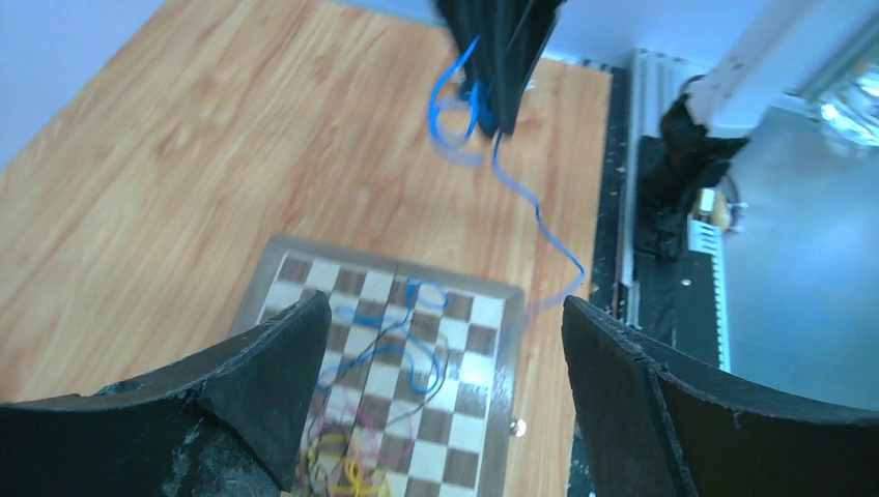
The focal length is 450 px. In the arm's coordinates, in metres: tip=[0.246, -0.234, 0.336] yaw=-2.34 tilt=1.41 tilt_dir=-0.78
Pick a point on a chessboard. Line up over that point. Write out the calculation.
Chessboard: pixel (410, 413)
Going straight down, the gripper lands at: (421, 435)
Offset right in the picture ~ -0.010 m
Offset up in the picture ~ 0.019 m
Picture right, in the arm's axes = (cos(yaw), sin(yaw)) = (cos(-2.34), sin(-2.34)) = (-0.696, -0.718)
Picture up, in the arm's axes = (-sin(yaw), cos(yaw)) = (0.718, -0.696)
Move = offset right * picture right + offset up * picture up = -0.010 * (-0.696, -0.718) + 0.019 * (0.718, -0.696) = (0.021, -0.006) m
Target = tip + move = (0.246, -0.234) + (0.021, -0.006) = (0.267, -0.240) m
Length of the move = sqrt(0.021**2 + (-0.006)**2) = 0.022 m
Lined up before the move (within 0.02 m)? 0.022 >= 0.02, so no
